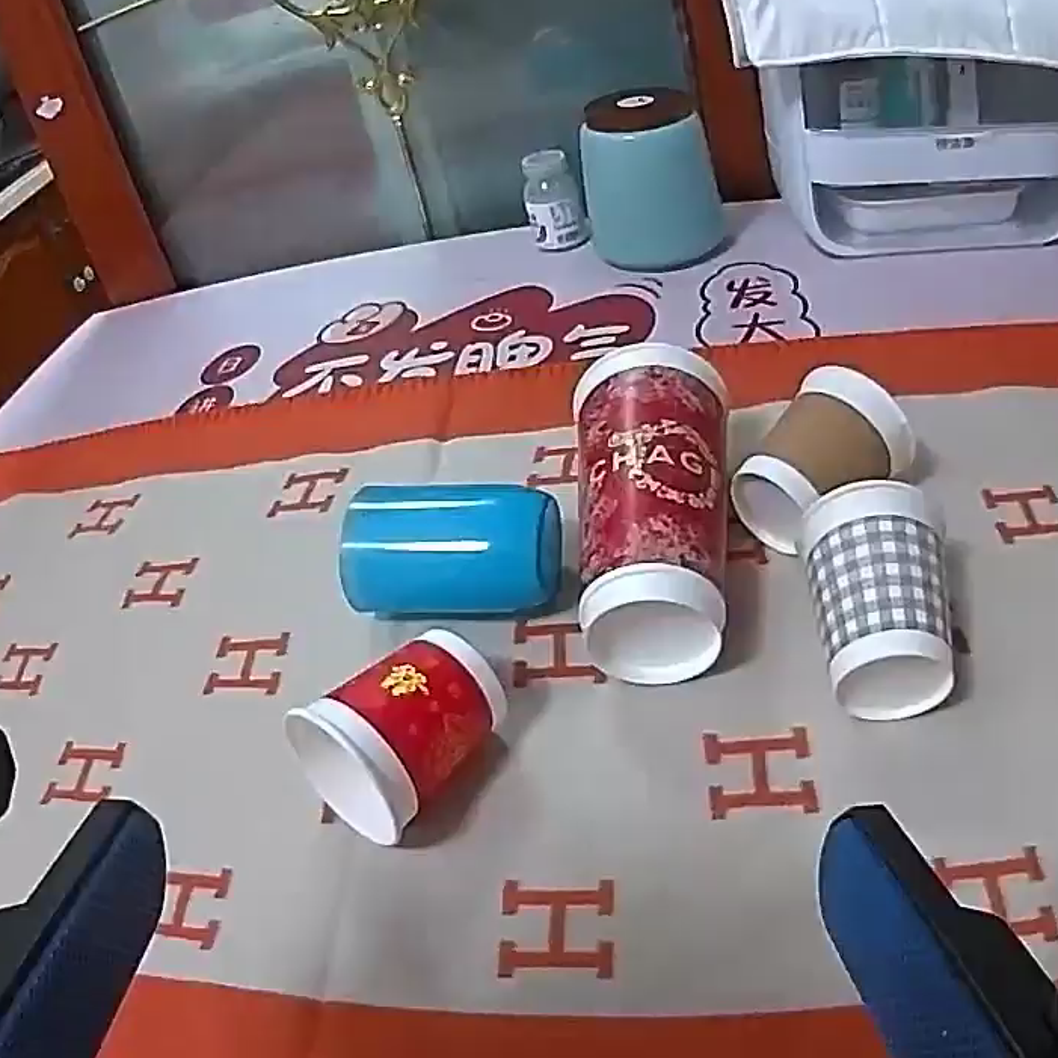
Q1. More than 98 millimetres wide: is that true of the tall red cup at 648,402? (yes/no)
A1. no

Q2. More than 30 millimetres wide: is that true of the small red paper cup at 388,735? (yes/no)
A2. yes

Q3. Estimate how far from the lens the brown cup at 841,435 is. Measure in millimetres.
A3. 442 millimetres

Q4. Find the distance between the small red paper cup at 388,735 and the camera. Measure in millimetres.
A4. 369 millimetres

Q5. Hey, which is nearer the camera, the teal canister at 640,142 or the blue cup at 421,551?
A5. the blue cup

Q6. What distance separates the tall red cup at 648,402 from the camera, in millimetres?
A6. 461 millimetres

